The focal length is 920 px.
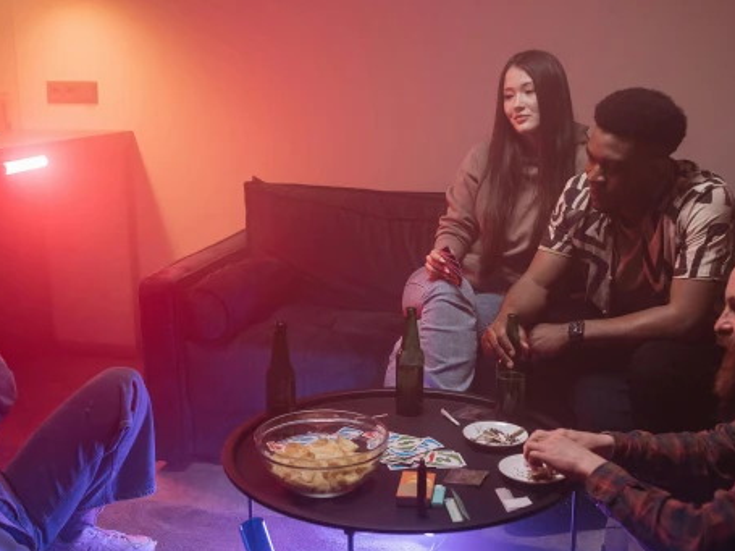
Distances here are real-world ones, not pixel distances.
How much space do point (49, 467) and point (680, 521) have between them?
138 cm

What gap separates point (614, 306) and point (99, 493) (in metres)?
1.52

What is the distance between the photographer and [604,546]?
2297 millimetres

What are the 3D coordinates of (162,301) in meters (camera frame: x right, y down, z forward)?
(-0.67, 0.09, 3.02)

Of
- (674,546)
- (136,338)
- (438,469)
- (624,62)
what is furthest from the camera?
(136,338)

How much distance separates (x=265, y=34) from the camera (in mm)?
3751

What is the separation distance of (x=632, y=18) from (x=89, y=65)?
2.21m

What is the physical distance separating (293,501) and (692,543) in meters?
0.77

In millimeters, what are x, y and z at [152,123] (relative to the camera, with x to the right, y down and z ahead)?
(-910, -640, 3954)

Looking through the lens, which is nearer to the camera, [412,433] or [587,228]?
[412,433]

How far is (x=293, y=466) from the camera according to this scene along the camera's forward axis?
1.77 m

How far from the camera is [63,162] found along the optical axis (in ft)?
13.2

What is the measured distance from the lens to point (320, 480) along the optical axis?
5.88ft

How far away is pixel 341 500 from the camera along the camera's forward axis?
183 cm

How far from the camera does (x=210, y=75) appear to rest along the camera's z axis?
151 inches

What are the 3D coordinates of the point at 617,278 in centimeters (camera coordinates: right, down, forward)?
(72, 1, 266)

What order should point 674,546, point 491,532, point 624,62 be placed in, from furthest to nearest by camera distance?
point 624,62 > point 491,532 > point 674,546

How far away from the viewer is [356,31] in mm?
3664

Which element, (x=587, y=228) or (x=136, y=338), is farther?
(x=136, y=338)

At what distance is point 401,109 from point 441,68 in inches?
8.7

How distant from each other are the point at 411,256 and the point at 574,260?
0.82 m

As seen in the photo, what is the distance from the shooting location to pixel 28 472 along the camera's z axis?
2057mm

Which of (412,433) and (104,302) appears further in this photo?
(104,302)
